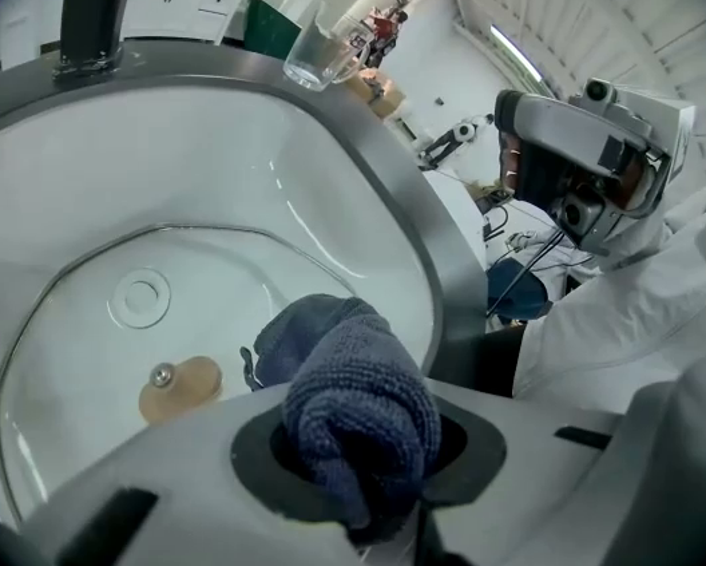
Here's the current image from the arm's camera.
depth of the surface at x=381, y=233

~225 millimetres

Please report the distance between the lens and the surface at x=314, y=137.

~202 millimetres

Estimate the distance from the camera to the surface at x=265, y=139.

~197 millimetres

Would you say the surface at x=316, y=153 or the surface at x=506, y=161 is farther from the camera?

the surface at x=316, y=153

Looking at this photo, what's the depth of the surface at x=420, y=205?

~256 millimetres

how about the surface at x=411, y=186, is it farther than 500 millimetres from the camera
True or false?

false

